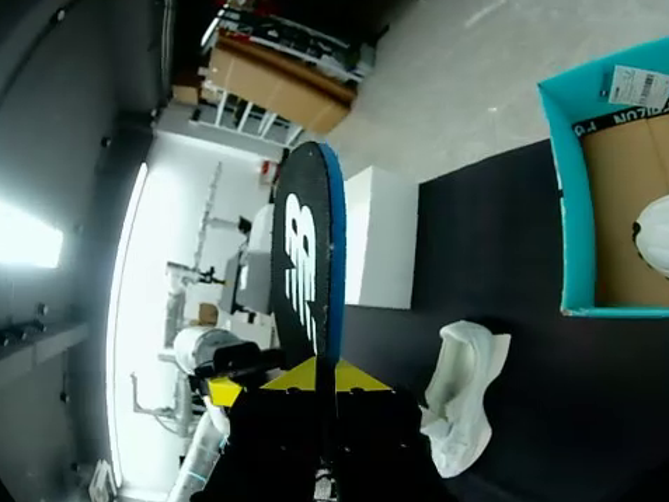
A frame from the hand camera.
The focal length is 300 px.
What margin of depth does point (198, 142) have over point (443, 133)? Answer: Behind point (443, 133), at a greater camera distance, sits point (198, 142), by 2.79 meters.
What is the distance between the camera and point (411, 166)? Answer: In camera coordinates, point (411, 166) has a depth of 2.04 meters.
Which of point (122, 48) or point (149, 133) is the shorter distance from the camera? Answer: Between point (149, 133) and point (122, 48), the nearer to the camera turns out to be point (122, 48).
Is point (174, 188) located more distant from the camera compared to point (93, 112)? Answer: Yes.
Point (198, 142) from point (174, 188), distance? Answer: The actual distance between point (198, 142) and point (174, 188) is close to 0.92 meters.
